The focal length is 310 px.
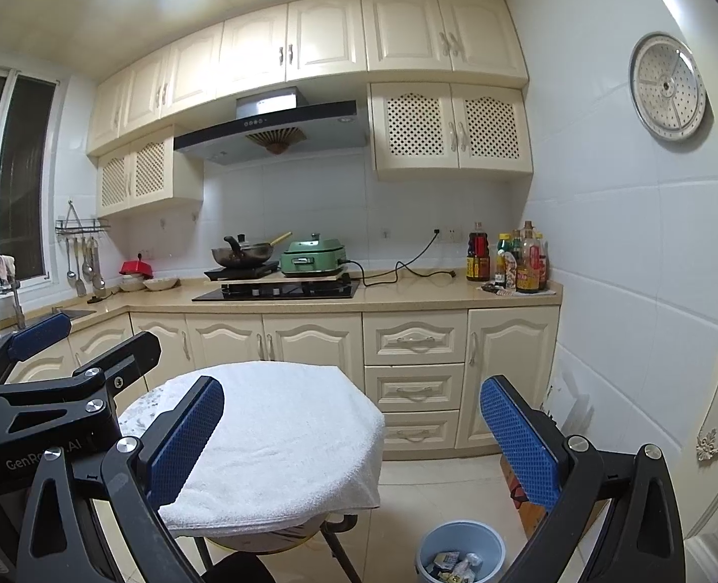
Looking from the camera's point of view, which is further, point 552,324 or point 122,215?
point 122,215

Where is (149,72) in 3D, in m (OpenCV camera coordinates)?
(-1.175, -1.240, 1.109)

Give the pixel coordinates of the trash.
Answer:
(455, 568)

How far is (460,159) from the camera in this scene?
1201 millimetres

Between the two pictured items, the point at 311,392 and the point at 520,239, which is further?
the point at 520,239

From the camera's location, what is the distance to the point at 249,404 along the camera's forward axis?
22.89 inches

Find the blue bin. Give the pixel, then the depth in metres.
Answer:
(460, 541), 0.650 metres

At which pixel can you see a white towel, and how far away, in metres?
[287,430], 0.500 metres

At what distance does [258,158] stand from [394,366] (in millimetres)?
1318

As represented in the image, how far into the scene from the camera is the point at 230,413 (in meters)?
0.544

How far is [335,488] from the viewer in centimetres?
35.8

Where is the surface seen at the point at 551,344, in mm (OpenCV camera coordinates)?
(782, 215, 1069)

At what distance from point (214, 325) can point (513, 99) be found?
1.686 metres

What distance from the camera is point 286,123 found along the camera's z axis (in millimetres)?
1090

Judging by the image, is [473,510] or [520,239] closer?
[473,510]

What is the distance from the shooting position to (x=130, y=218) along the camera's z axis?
1702mm

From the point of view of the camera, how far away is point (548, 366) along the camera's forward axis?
1.089 m

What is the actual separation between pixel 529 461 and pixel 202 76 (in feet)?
5.672

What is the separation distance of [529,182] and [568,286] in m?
0.556

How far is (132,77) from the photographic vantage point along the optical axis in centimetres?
111.4
